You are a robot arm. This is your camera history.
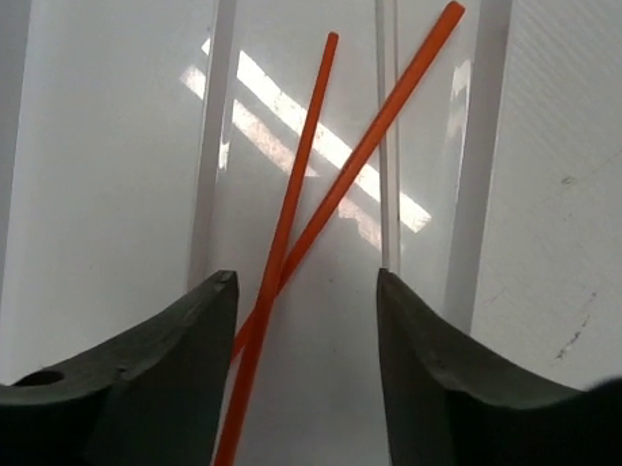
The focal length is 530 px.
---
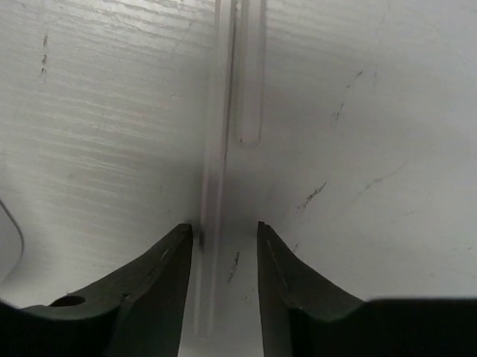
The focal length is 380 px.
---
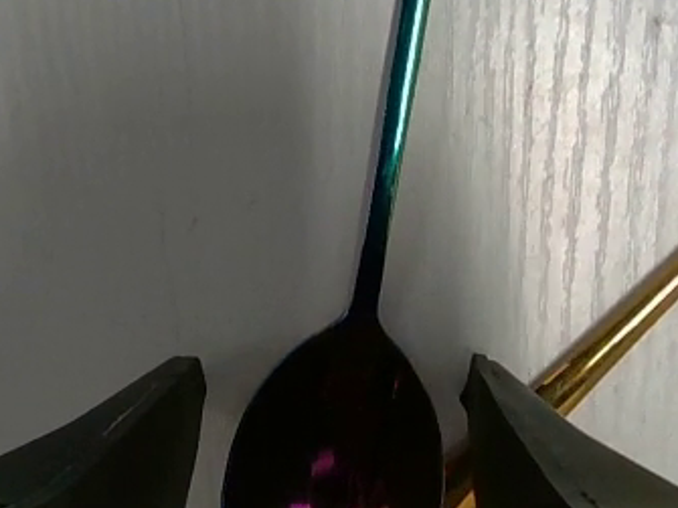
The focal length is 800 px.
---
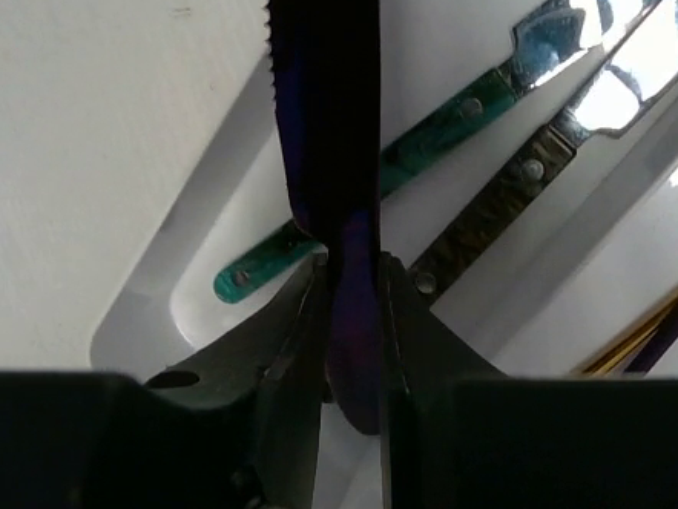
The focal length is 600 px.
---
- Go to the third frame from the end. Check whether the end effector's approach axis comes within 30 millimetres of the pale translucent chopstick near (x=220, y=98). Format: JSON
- {"answer": false}
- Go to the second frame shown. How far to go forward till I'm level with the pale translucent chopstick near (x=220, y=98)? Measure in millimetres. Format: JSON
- {"answer_mm": 27}
